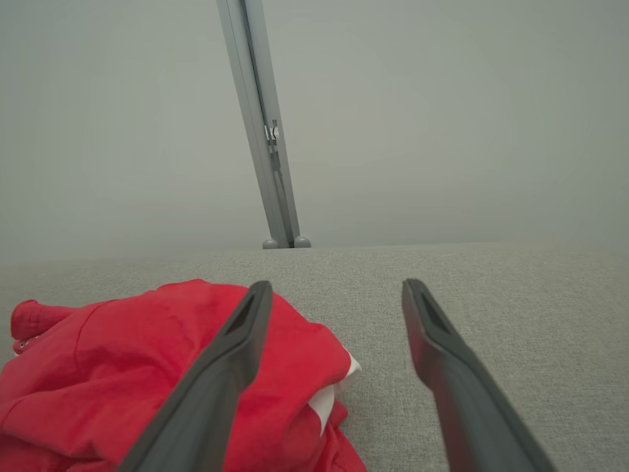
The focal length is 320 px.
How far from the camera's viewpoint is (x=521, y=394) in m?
0.217

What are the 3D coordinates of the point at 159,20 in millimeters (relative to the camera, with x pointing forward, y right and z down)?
(618, -279, -387)

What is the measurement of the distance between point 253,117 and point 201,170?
0.172 m

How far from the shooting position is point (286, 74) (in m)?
0.631

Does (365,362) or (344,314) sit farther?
(344,314)

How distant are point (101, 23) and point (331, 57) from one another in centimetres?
43.5

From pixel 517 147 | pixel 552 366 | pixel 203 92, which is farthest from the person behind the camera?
pixel 203 92

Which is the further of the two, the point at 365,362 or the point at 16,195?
the point at 16,195

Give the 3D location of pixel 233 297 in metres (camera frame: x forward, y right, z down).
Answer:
(0.210, -0.053, 0.040)

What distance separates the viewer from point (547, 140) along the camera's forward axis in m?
0.587

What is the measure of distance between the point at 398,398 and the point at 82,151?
2.822 ft

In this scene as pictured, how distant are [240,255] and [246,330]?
1.324 feet

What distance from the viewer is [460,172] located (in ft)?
2.119

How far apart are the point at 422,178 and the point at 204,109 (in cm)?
46.3

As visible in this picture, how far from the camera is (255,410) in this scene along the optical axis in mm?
144

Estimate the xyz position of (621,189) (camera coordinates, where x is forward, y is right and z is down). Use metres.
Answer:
(0.593, 0.599, -0.092)

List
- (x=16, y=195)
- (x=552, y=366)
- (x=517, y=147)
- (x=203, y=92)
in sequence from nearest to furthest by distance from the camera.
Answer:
(x=552, y=366) → (x=517, y=147) → (x=203, y=92) → (x=16, y=195)

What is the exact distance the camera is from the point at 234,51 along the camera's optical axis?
2.039ft

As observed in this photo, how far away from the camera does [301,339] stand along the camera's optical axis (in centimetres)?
18.7

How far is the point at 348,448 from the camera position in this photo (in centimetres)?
19.3

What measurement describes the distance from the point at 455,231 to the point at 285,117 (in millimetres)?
432

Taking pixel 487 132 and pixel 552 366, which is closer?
pixel 552 366

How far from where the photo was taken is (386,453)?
193mm
